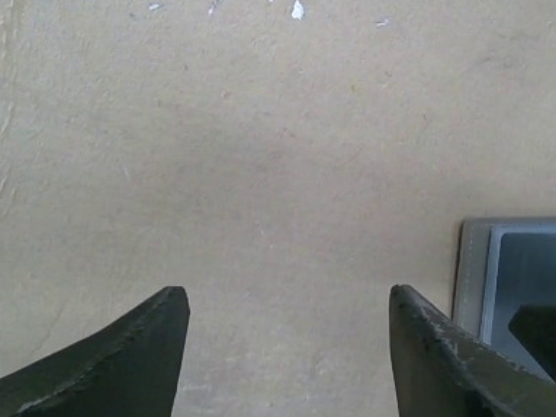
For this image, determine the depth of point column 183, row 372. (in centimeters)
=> 21.6 centimeters or so.
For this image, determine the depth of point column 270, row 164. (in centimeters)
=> 21.8 centimeters or so.
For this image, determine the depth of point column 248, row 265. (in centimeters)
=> 21.9 centimeters or so.
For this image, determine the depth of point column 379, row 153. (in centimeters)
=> 23.2 centimeters or so.
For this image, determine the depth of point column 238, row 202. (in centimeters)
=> 21.6 centimeters or so.
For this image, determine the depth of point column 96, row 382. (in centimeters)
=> 8.7 centimeters or so.
